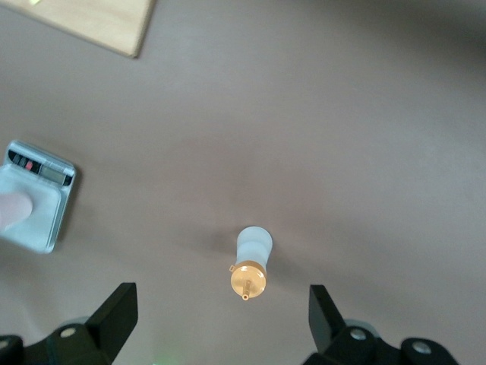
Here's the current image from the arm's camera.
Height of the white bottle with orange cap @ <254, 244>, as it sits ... 0.179 meters
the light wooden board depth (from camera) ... 0.523 meters
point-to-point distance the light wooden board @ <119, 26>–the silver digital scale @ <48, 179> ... 0.330 meters
